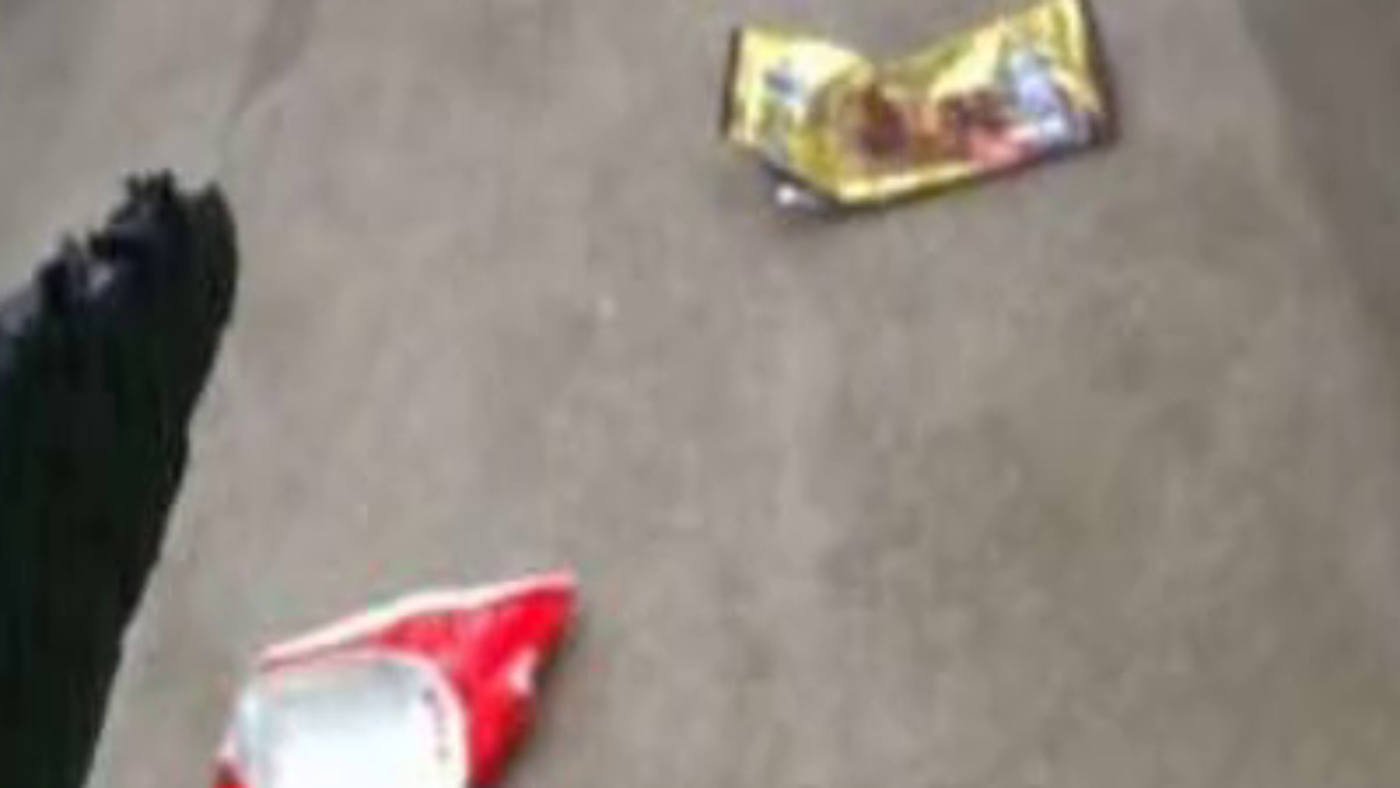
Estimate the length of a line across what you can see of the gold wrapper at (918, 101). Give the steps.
Real size ≈ 19.6 cm
Opposite edges: (726, 128), (1108, 76)
Size in the image = √((1108 - 726)² + (128 - 76)²) = 386 px
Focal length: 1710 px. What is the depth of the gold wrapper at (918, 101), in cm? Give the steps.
Depth = focal length × real size / size in the image = 1710 × 19.6 / 386 = 86.8 cm
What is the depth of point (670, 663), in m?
0.727
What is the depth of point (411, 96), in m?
1.091
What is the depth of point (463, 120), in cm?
105.4
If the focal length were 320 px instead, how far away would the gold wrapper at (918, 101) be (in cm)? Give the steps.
Depth = focal length × real size / size in the image = 320 × 19.6 / 386 = 16.2 cm
